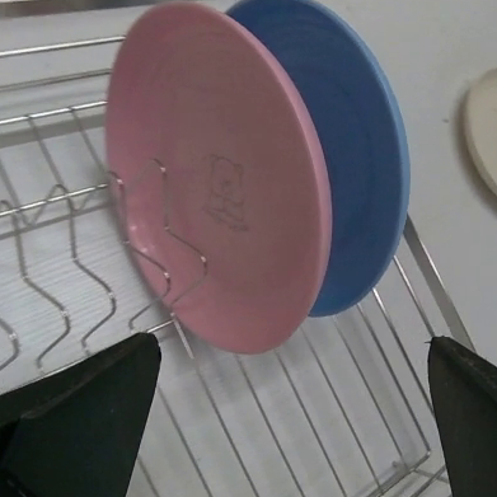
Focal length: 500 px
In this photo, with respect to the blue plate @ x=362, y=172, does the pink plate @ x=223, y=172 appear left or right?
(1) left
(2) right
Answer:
1
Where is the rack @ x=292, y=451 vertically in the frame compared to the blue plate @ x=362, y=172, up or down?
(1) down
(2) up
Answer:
1
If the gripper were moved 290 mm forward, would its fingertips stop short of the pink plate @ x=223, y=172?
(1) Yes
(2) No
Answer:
2
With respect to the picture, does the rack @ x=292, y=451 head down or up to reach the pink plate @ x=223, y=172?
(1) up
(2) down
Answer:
1
